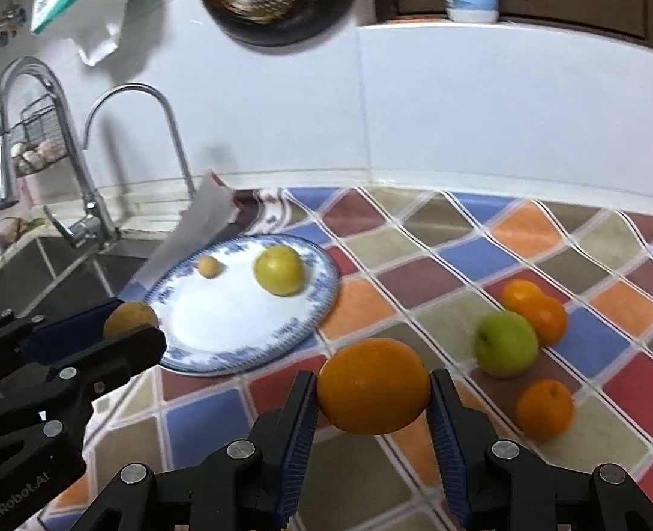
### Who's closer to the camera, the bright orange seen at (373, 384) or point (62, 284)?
The bright orange seen at (373, 384)

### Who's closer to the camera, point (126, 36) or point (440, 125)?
Point (440, 125)

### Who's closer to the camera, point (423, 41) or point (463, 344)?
Point (463, 344)

